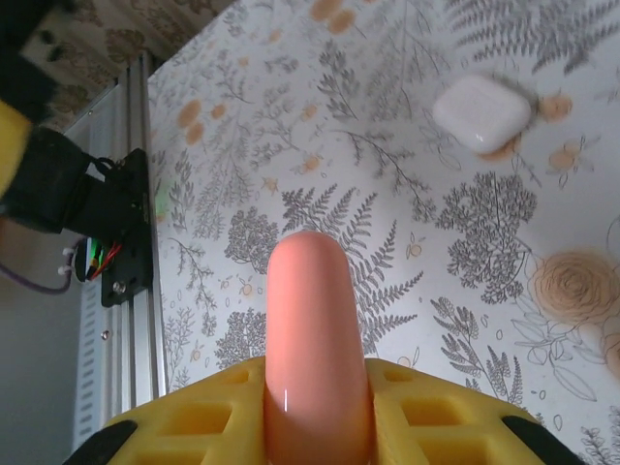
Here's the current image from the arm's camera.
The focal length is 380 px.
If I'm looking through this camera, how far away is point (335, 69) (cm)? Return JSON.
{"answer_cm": 35.7}
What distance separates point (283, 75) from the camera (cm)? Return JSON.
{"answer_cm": 39.6}
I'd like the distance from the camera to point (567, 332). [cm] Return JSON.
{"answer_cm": 19.6}
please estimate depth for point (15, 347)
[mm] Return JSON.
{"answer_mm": 482}
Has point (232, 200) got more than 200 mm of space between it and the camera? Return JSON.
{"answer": true}
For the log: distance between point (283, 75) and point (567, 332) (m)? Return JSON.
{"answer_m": 0.338}
